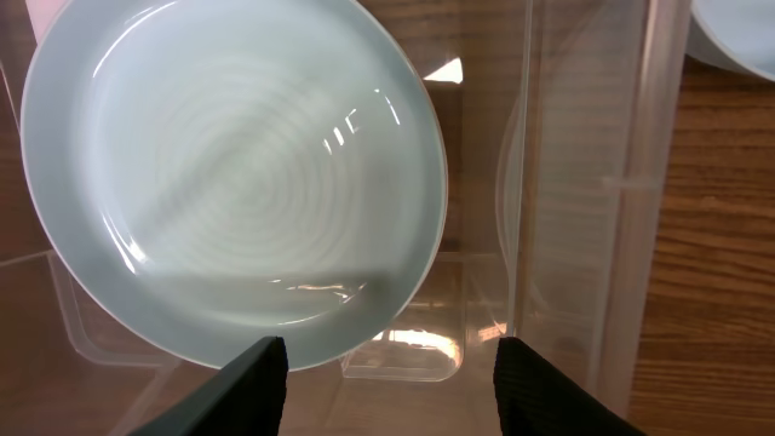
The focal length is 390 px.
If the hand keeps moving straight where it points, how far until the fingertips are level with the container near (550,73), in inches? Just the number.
4.8
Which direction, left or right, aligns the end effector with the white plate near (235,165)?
left
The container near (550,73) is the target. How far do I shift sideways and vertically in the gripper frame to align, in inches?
3.0 to the right; 2.2 up
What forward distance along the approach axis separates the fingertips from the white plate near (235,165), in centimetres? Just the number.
11.6
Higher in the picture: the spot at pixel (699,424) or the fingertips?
the fingertips
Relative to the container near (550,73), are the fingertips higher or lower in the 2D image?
lower
